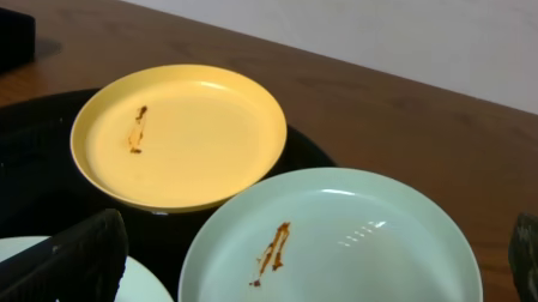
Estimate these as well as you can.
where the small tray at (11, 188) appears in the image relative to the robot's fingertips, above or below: above
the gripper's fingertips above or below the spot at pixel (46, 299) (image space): above
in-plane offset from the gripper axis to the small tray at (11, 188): left 231 millimeters; down 110 millimeters
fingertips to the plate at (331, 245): 203 millimeters
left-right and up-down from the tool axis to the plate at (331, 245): right 13 millimeters; down 141 millimeters
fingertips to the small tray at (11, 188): 306 millimeters
